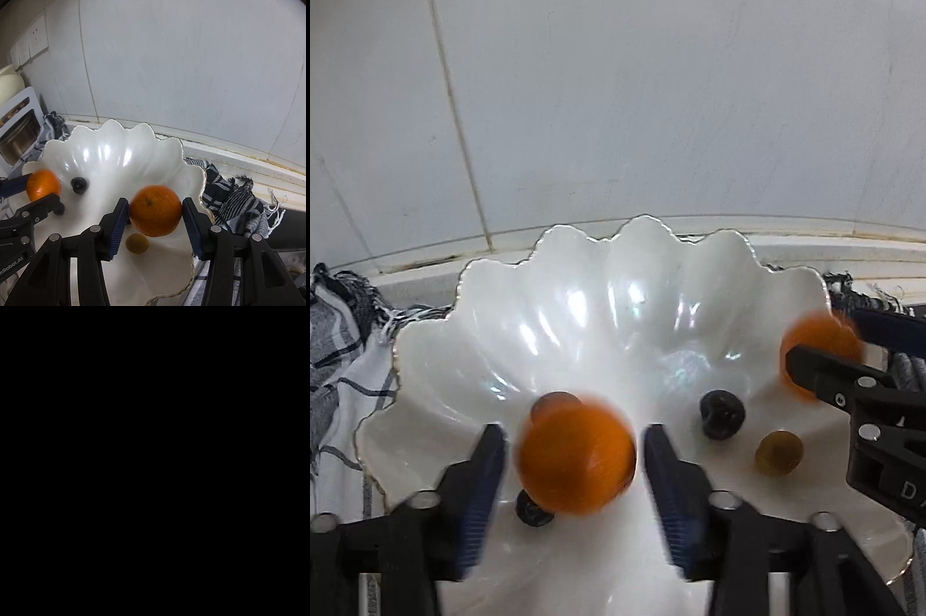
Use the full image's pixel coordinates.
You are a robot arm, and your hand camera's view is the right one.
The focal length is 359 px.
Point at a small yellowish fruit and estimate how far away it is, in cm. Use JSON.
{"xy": [777, 453], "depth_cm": 16.6}
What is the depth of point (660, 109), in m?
0.193
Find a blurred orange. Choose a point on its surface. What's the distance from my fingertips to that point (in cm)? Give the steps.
Where the fingertips would meet: pixel (572, 434), depth ≈ 13.1 cm
Blurred orange: pixel (576, 457), depth ≈ 9.5 cm
Forward = object depth - fingertip depth = 9.5 - 13.1 = -3.6 cm
Right of the fingertips ≈ 0.1 cm
Down from the fingertips ≈ -0.3 cm
Total distance = √(forward² + right² + down²) = √((-3.6)² + 0.1² + (-0.3)²) = 3.6 cm
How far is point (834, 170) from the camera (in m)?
0.216
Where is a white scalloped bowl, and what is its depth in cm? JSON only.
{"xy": [636, 294], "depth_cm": 24.8}
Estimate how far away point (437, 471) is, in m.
0.165
